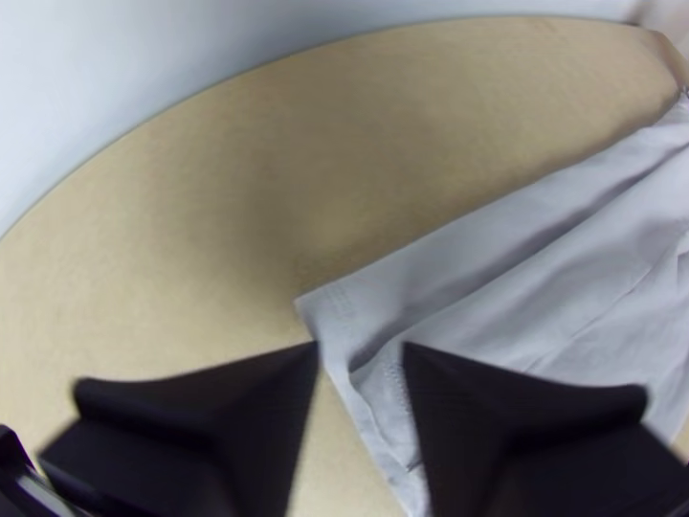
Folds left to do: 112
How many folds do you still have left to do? I have 112 folds left to do.
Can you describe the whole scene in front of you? I see a light grey piece of fabric with some folds and stitching lying on a tan surface with a curved edge. Beyond that edge is a pale, whitish-grey area. Two dark gripper fingers are in the foreground at the bottom of the view.
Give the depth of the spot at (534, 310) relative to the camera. 5.3 inches
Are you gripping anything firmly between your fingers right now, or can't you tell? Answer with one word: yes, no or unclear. Unclear
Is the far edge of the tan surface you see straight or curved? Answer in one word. Curved
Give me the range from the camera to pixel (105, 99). 5.3 inches
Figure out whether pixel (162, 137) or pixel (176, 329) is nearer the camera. Pixel (176, 329)
